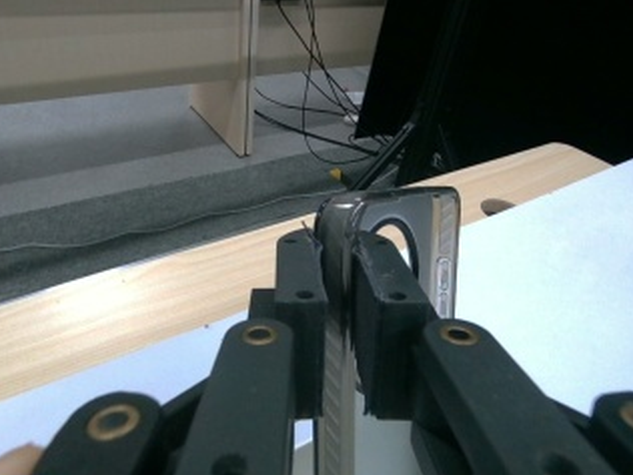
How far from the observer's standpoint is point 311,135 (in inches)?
76.46

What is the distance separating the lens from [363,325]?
0.283 feet

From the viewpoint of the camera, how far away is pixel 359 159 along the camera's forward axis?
1.832 m

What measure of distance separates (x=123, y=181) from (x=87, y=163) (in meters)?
0.199

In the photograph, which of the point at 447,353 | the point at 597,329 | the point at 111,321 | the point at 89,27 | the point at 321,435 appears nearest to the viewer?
the point at 447,353

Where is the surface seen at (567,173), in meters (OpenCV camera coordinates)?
(0.323, -0.083, 0.572)

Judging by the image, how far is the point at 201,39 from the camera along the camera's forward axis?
1.394 m

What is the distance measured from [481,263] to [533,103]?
1.027 meters

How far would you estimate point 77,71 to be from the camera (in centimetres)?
126.5

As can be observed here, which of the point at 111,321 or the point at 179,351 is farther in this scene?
the point at 111,321

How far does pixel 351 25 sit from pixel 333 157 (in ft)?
1.659

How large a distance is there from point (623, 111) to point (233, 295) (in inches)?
43.39

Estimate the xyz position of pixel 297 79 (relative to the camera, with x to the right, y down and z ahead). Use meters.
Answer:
(-0.106, -0.865, 2.371)

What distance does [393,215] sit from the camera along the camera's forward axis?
11.8 centimetres

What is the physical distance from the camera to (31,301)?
1.034 feet

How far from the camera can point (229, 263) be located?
1.237ft

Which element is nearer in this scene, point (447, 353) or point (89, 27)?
point (447, 353)
